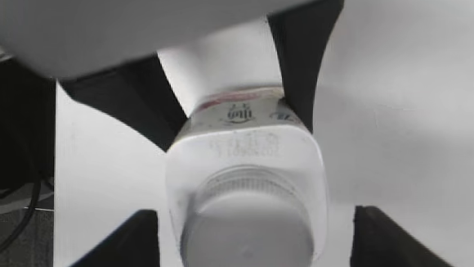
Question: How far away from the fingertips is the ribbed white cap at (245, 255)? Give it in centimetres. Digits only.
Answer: 0.9

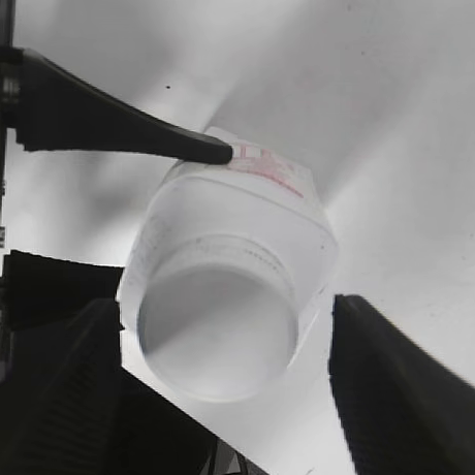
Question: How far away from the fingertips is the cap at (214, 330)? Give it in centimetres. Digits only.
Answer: 0.6

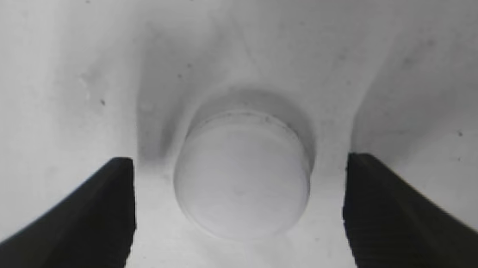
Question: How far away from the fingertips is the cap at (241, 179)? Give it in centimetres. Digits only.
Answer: 0.7

